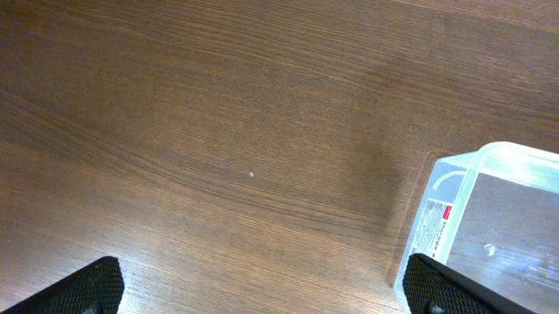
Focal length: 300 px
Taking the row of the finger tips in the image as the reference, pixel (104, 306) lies below it.
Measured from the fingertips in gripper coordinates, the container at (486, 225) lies 24.4 cm right, 13.0 cm down and 19.3 cm forward.
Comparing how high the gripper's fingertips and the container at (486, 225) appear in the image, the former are lower.
